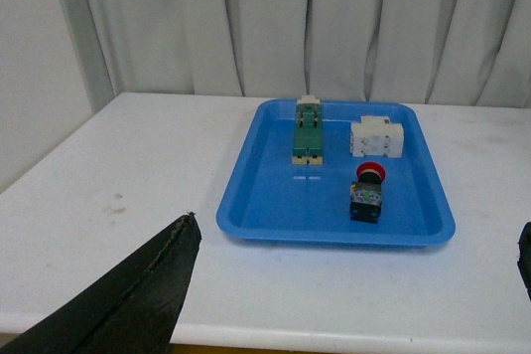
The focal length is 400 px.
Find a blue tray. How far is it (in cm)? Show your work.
Position in the image: (276, 199)
Edges: (234, 168), (436, 176)
Span in the image = √((436 - 234)² + (176 - 168)²) = 202 px
Physical span ≈ 25.5 cm
Depth = focal length × physical span / span in the image = 400 × 25.5 / 202 = 50.5 cm
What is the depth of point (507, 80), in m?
0.703
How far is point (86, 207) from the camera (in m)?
0.491
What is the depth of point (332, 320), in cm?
36.2
